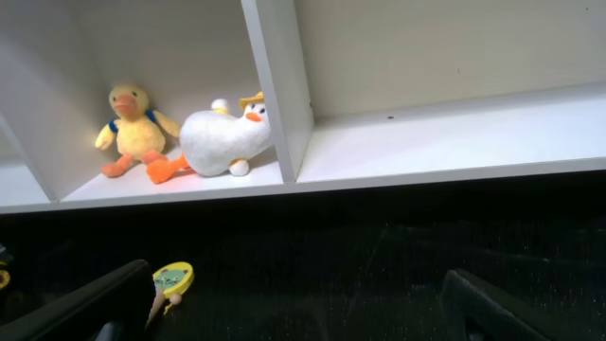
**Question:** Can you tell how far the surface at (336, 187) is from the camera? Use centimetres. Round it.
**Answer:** About 32 centimetres from the camera.

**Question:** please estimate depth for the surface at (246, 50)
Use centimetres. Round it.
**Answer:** The surface at (246, 50) sits about 44 centimetres away.

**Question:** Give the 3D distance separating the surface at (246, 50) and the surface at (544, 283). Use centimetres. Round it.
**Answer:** I'd say 43 centimetres.

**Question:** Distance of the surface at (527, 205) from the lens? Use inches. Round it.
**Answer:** 14 inches or so.

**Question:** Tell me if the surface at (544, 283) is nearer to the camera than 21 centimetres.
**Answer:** No.

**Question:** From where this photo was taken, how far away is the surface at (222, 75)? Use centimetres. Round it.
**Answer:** Roughly 45 centimetres from the viewpoint.

